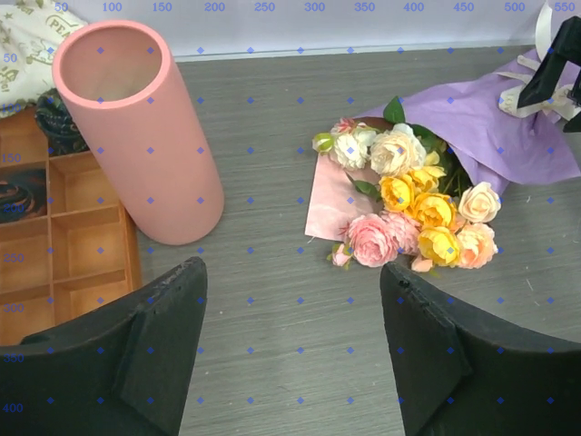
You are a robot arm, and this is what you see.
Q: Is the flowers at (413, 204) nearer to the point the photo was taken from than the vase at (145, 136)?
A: nope
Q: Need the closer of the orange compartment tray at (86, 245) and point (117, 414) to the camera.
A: Of the orange compartment tray at (86, 245) and point (117, 414), the camera is closer to point (117, 414).
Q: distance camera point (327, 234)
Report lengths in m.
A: The camera sees point (327, 234) at a depth of 0.545 meters.
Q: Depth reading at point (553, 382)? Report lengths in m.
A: Along the camera's viewing axis, point (553, 382) is 0.049 meters out.
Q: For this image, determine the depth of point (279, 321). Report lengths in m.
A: The distance from the camera to point (279, 321) comes out to 0.499 meters.
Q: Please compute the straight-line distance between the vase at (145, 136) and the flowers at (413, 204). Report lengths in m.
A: distance from the vase at (145, 136) to the flowers at (413, 204) is roughly 0.327 meters
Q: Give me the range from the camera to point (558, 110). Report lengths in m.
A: The camera is separated from point (558, 110) by 0.540 meters.
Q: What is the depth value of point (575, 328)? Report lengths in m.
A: The scene depth at point (575, 328) is 0.520 meters.
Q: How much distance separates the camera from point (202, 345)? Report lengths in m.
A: From where the picture was taken, point (202, 345) is about 0.482 meters away.
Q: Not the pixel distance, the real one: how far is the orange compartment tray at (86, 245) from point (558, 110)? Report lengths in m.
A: The direct distance between the orange compartment tray at (86, 245) and point (558, 110) works out to 0.670 meters.
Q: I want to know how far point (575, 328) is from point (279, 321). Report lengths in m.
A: The estimated distance from point (279, 321) to point (575, 328) is 0.403 meters.
